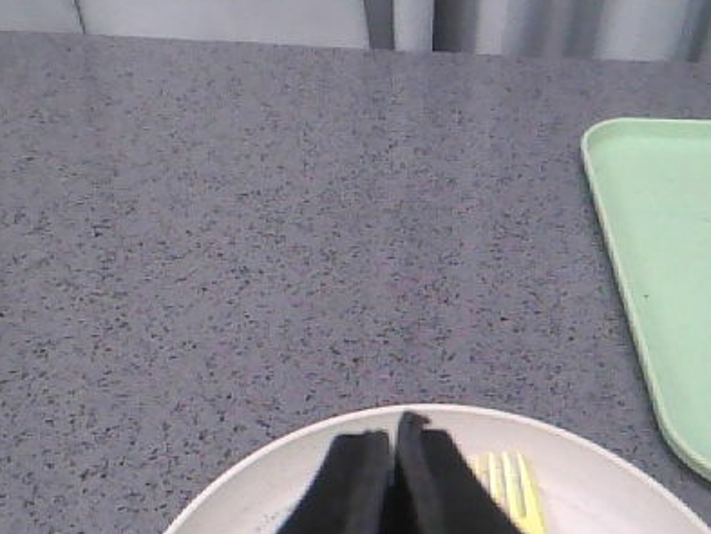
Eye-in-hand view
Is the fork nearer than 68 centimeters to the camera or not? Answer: yes
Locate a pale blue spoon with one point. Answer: I don't see a pale blue spoon.
